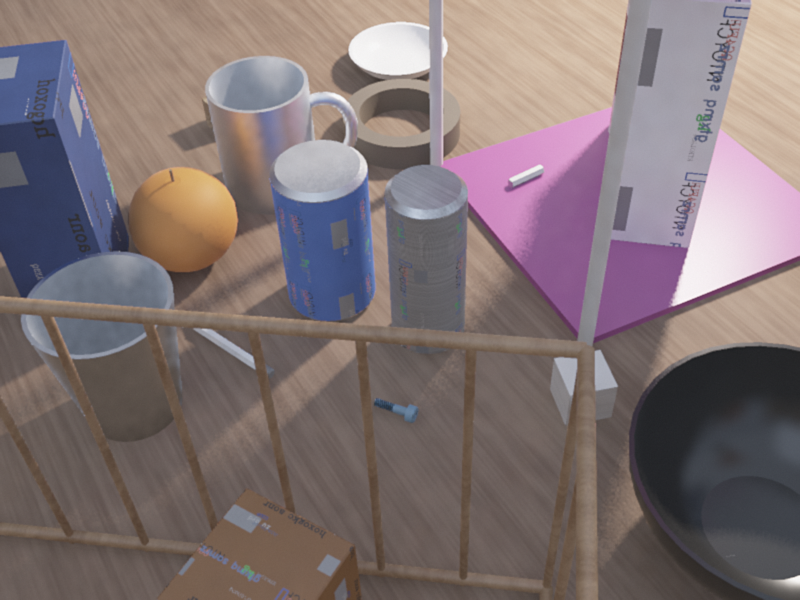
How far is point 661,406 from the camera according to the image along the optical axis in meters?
0.572

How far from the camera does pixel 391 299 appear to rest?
65.4 cm

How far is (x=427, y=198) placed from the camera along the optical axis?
584 millimetres

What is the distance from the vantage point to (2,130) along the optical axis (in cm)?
57.5

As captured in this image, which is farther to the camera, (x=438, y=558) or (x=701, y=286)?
(x=701, y=286)

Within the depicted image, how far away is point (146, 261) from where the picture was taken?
0.602 metres

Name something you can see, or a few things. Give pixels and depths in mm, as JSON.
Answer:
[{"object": "bolt", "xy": [398, 409], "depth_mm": 628}]

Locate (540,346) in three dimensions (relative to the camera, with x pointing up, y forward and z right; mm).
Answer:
(-19, 391, 58)

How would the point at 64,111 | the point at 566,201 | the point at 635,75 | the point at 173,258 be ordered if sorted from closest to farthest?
1. the point at 635,75
2. the point at 64,111
3. the point at 173,258
4. the point at 566,201

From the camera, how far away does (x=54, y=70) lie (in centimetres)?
61.2

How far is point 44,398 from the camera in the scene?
65.5 centimetres

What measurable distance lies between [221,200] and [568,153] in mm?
308

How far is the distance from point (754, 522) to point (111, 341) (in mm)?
433

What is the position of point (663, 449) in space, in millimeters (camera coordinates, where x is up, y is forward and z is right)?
(-92, 577, 162)

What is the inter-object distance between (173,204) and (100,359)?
17.4 centimetres

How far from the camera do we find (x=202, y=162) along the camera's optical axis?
2.752 ft

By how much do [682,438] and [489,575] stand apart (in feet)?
0.495
